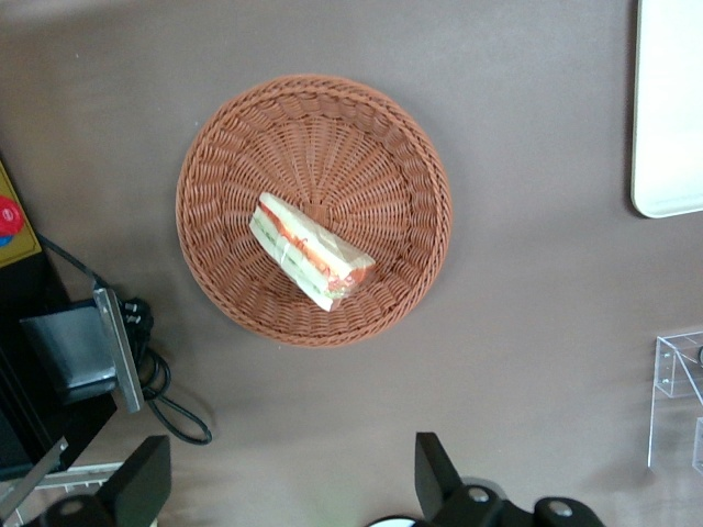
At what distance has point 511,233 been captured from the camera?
51.7 cm

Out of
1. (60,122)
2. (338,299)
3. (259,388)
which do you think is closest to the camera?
(338,299)

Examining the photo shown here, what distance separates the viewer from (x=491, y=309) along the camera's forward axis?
548 millimetres

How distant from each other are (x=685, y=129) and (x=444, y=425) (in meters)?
0.470

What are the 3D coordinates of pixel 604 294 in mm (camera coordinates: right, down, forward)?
(321, 33, 544)

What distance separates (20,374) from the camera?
44.2 cm

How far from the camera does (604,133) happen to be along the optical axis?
0.483 m

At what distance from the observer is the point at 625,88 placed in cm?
46.8

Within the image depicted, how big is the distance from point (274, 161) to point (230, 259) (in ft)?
0.413

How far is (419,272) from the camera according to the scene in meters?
0.479

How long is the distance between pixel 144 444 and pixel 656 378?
0.667 meters

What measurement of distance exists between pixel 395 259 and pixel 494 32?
26.7 centimetres

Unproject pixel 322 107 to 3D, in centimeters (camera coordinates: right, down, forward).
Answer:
(-3.4, -16.9, 44.4)

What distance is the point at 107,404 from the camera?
0.562 meters

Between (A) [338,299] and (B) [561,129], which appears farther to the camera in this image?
(B) [561,129]

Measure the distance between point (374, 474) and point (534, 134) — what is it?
20.12 inches

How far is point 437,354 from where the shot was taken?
1.858ft

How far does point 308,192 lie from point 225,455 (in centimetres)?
40.2

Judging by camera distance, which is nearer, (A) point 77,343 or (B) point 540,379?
(A) point 77,343

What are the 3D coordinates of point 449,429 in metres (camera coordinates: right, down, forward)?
(0.135, 0.229, 0.604)

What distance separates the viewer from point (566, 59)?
45.8cm

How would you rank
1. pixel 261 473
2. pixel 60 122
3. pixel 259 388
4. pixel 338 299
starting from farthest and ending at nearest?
pixel 261 473 > pixel 259 388 > pixel 60 122 > pixel 338 299
